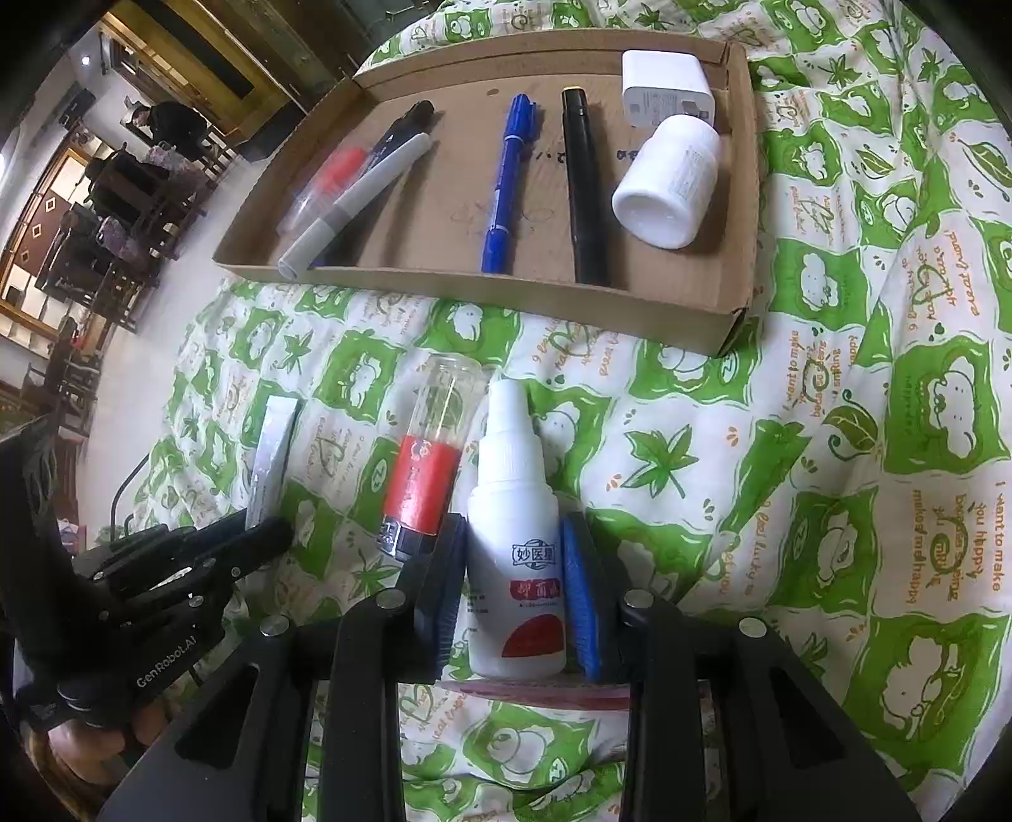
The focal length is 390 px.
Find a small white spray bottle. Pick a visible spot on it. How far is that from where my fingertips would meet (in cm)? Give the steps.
Where the fingertips would meet: at (513, 535), depth ≈ 12.9 cm
Small white spray bottle: at (514, 552), depth ≈ 10.4 cm
Ahead = object depth - fingertip depth = 10.4 - 12.9 = -2.5 cm
Right of the fingertips ≈ 0.0 cm
Down from the fingertips ≈ -0.3 cm
Straight-line distance = √(ahead² + right² + down²) = √((-2.5)² + 0.0² + (-0.3)²) = 2.5 cm
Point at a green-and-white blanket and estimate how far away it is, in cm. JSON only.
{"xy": [816, 480], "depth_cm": 9.1}
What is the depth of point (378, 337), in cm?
16.7
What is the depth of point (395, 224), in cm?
17.8
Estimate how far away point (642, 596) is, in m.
0.077
